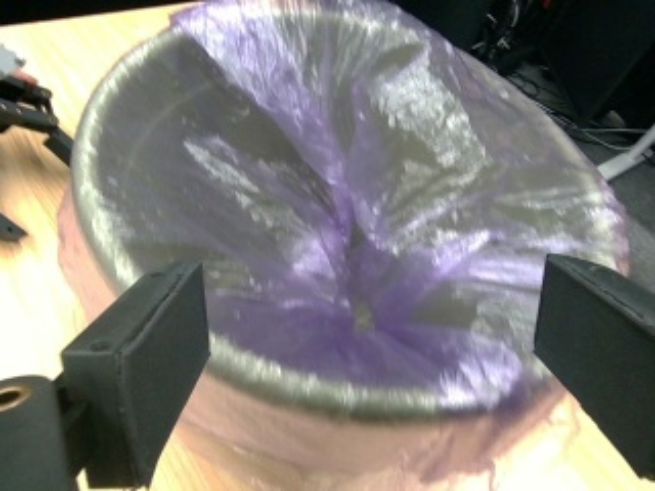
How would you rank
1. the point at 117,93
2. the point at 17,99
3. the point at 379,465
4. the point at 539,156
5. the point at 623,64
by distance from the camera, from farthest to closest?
the point at 623,64, the point at 17,99, the point at 539,156, the point at 117,93, the point at 379,465

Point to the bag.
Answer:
(361, 205)

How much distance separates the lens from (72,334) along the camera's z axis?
309 millimetres

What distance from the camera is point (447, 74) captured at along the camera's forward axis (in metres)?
0.25

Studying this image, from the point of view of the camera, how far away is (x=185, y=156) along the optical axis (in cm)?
20.0

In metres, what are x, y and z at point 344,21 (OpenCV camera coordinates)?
(0.009, -0.118, 0.233)

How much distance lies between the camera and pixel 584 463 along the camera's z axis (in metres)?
0.33

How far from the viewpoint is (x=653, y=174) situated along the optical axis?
5.696ft

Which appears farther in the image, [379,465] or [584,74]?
[584,74]

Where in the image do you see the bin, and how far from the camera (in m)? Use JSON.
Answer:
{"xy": [105, 123], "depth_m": 0.171}

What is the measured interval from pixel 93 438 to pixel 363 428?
7.9cm

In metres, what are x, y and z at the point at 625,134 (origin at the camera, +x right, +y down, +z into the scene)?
(1.204, -0.451, 1.772)

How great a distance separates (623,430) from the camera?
0.07m

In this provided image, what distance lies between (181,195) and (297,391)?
10.4 cm

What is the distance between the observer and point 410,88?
0.24m

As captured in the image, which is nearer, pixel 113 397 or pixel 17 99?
pixel 113 397

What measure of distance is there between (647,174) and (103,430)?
6.994 feet

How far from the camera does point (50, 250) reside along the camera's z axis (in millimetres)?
342

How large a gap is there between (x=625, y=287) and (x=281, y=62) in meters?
0.19
